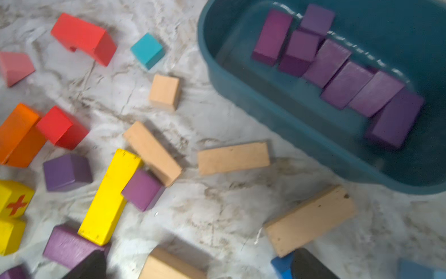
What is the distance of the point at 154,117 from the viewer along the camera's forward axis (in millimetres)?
221

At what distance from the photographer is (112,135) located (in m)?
0.212

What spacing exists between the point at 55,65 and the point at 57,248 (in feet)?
0.678

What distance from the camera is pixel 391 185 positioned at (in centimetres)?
15.7

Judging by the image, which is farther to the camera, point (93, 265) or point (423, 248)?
point (423, 248)

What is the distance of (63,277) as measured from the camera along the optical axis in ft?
0.210

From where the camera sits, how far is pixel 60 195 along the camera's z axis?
0.633 feet

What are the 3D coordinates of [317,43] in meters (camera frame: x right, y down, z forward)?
(0.097, -0.093, 0.220)

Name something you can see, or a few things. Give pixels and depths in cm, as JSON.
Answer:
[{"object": "blue cube", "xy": [284, 273], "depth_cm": 16.9}]

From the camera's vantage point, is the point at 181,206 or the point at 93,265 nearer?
the point at 93,265

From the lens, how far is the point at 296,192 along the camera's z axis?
21.5 centimetres

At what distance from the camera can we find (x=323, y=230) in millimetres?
194

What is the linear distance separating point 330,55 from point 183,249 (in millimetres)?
248

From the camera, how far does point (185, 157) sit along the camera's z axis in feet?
0.700

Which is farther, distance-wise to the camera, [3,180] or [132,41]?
[132,41]

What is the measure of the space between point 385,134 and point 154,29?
0.286 m

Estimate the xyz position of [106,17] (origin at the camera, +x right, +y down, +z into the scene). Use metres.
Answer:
(-0.157, -0.152, 0.248)

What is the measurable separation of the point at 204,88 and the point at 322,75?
133 mm
